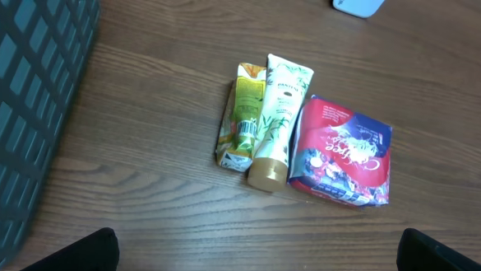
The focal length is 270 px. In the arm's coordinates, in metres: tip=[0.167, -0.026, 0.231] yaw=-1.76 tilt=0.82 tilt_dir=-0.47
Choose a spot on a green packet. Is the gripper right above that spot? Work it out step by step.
Green packet: at (238, 130)
Going straight down, the gripper lands at: (192, 239)
Error right in the image ≈ 0.038 m
Error up in the image ≈ 0.121 m
Image right, in the arm's axes = (cos(yaw), sin(yaw)) = (cos(-1.76), sin(-1.76)) = (-0.188, -0.982)
Image up, in the arm's axes = (-sin(yaw), cos(yaw)) = (0.982, -0.188)
Move = error right * image right + error up * image up = 0.038 * (-0.188, -0.982) + 0.121 * (0.982, -0.188) = (0.112, -0.060) m
New position = tip + move = (0.167, -0.026) + (0.112, -0.060) = (0.279, -0.086) m
Distance to move = sqrt(0.112^2 + (-0.060)^2) = 0.127 m
Lined up (within 0.02 m)? 0.127 >= 0.02, so no
